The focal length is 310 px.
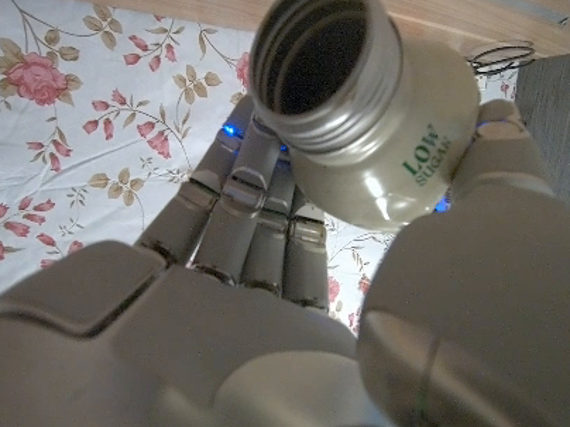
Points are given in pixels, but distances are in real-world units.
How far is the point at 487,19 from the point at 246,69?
328 mm

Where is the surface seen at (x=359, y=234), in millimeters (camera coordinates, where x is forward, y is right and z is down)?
(678, 155, 42)

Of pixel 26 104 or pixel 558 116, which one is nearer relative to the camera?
pixel 26 104

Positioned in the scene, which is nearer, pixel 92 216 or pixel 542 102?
pixel 92 216

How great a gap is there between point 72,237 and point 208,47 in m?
0.32

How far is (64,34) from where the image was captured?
36.6 centimetres

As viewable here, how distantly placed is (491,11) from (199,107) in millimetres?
392

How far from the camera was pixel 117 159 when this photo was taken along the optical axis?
0.42m

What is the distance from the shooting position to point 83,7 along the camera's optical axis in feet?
1.22

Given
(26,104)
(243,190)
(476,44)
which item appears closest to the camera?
(243,190)

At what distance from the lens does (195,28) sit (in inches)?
17.33

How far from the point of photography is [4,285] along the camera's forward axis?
0.39 m

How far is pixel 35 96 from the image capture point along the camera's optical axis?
365 millimetres

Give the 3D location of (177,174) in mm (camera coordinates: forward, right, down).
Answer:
(467, -166, -56)

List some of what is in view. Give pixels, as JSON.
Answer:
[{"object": "open-necked jar", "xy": [374, 109]}]

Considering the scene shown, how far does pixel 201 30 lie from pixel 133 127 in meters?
0.16

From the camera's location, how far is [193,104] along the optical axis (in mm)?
459

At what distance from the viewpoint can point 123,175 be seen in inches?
16.98
